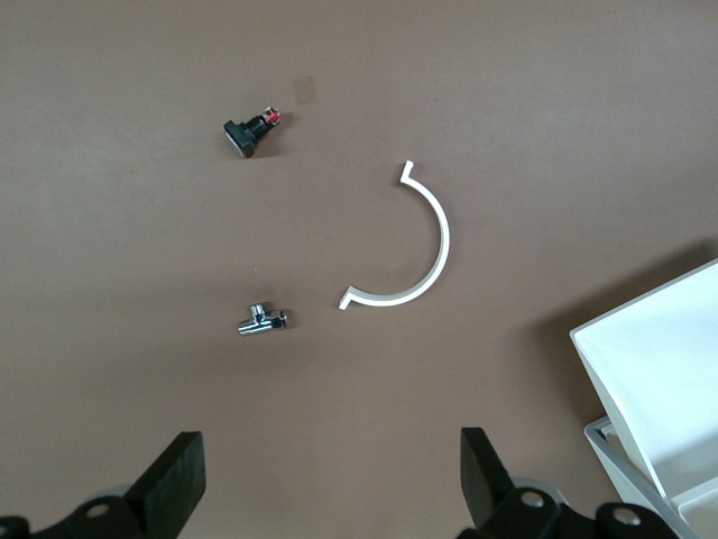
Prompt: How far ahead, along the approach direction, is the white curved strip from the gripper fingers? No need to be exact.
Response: Close to 0.37 m.

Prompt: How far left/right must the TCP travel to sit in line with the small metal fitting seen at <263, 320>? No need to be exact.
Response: Best guess: 0.11 m left.

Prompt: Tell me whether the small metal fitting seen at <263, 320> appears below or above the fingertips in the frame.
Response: In the frame, the small metal fitting seen at <263, 320> is above the fingertips.

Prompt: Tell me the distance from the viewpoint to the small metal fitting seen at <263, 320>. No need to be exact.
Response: Around 0.54 m.

